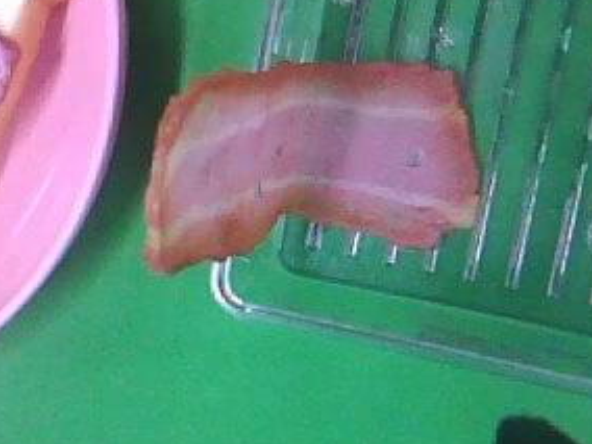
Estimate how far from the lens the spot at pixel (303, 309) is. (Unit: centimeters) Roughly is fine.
around 30 cm
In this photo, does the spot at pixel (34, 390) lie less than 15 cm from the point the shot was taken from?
no
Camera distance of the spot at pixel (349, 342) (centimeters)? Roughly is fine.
around 30 cm
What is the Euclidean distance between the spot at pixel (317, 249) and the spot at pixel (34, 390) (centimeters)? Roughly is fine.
around 10 cm
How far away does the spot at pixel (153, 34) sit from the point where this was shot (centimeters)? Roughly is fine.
around 30 cm
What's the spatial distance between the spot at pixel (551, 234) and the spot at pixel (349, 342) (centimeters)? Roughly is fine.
around 6 cm
